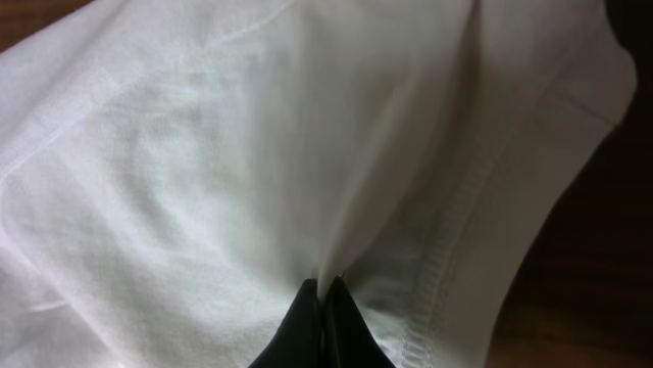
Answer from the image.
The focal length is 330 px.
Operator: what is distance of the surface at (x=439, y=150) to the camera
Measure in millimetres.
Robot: 86 mm
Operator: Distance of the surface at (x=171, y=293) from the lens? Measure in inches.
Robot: 4 in
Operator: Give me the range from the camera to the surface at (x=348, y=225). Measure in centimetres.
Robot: 9 cm
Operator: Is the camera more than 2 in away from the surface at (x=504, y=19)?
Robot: Yep
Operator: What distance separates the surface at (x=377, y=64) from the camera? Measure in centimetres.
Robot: 9 cm
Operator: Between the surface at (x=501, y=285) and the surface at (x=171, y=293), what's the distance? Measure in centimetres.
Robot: 10 cm
